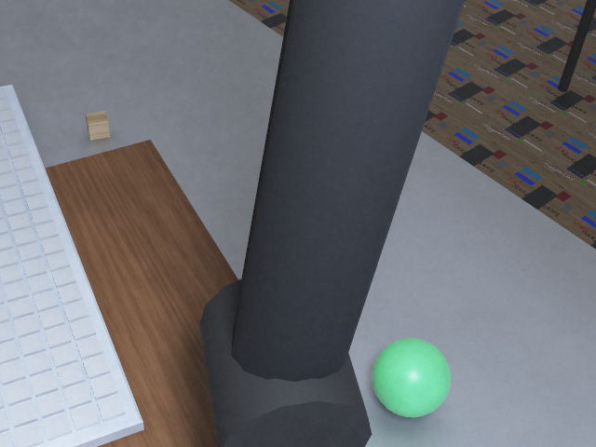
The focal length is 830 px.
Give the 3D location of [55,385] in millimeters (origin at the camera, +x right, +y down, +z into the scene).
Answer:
(-174, 116, 594)

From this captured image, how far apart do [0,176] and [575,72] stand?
204.9 cm

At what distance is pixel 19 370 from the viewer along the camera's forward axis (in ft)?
1.97

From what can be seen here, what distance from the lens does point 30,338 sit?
2.042ft

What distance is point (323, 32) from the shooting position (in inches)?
10.56

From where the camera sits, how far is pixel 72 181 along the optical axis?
2.539ft

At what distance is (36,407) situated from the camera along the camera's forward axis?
1.916 ft

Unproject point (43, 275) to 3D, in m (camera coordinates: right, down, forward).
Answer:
(-0.205, 0.042, 0.668)

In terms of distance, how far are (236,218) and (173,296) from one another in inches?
4.20

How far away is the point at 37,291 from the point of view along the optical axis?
65.5 centimetres

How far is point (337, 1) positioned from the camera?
0.26m

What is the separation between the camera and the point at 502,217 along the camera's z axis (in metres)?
0.77

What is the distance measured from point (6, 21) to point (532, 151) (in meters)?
1.53

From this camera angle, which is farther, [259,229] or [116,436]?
[116,436]

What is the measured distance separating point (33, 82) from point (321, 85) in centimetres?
67.7
